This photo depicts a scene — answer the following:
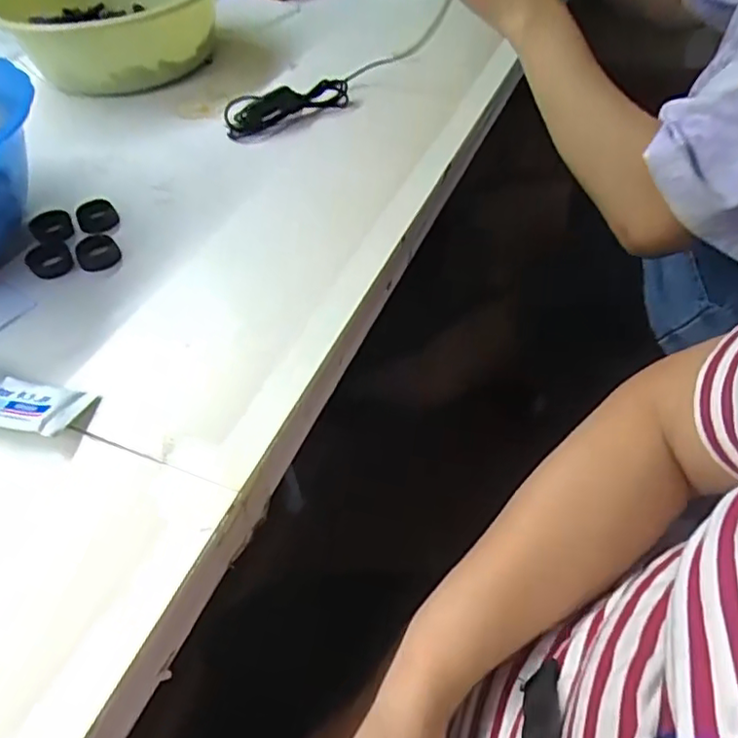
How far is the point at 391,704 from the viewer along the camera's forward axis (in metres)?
0.309

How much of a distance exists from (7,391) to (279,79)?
18.19 inches

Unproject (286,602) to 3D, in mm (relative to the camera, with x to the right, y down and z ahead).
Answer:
(-70, 198, 511)

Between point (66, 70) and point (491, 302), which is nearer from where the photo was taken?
point (66, 70)

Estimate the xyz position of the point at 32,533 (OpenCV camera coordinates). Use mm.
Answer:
(-173, 85, 310)

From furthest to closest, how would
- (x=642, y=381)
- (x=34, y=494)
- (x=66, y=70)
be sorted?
(x=66, y=70) → (x=642, y=381) → (x=34, y=494)

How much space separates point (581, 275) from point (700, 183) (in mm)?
560

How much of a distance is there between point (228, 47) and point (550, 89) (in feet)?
1.106

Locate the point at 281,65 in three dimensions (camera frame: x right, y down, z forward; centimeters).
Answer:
(-9.1, -31.8, 63.1)

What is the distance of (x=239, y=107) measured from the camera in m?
0.520

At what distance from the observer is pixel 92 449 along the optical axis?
32.1cm

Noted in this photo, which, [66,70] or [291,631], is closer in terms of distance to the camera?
[291,631]

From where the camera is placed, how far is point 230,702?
0.469 metres

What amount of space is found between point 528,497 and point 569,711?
0.373ft

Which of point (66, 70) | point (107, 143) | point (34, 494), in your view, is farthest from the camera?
point (66, 70)

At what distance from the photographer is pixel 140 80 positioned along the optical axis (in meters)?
0.602

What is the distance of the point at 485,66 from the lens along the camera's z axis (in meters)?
0.612

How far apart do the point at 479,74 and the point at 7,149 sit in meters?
0.457

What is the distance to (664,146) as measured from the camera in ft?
1.352

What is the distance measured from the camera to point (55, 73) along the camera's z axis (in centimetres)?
60.5

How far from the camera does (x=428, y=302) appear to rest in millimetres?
1035

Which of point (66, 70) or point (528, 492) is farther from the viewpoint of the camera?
point (66, 70)

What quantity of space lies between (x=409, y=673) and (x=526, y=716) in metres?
0.062
